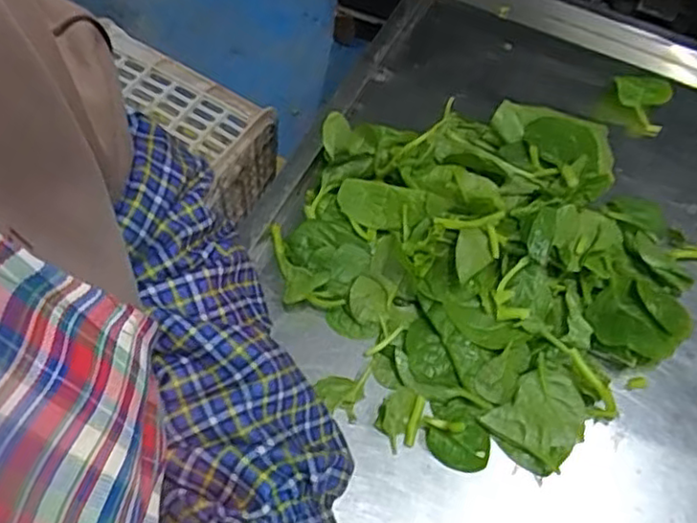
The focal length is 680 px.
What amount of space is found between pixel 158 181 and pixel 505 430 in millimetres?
300

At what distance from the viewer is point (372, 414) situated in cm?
48.6

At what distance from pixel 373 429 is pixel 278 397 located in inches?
6.69

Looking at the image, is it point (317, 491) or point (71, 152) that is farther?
point (317, 491)

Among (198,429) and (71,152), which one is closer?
(71,152)

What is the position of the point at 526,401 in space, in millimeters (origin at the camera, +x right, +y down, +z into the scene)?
(129, 102, 492)

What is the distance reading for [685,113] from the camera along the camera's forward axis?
686 millimetres

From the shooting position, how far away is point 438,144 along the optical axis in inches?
22.88

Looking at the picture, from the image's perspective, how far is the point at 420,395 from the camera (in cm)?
49.5

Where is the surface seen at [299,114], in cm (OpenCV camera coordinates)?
(-12.7, -37.5, 174.2)

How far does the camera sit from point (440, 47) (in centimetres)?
77.3

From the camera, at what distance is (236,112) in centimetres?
92.6

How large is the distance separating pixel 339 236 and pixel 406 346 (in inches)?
4.39

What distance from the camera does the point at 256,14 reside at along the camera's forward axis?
2.051m

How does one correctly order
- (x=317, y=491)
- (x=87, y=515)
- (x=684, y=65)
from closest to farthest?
1. (x=87, y=515)
2. (x=317, y=491)
3. (x=684, y=65)

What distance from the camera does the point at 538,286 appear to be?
529 mm

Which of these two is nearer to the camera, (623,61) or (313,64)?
(623,61)

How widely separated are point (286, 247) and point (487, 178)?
17.3 cm

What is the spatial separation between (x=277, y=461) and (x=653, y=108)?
553 millimetres

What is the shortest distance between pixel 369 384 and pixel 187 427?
20.8cm

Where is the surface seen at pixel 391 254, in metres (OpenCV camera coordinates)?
(0.034, -0.006, 0.539)

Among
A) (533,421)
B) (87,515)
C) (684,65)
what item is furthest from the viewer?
(684,65)

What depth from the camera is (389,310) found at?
52.8 centimetres
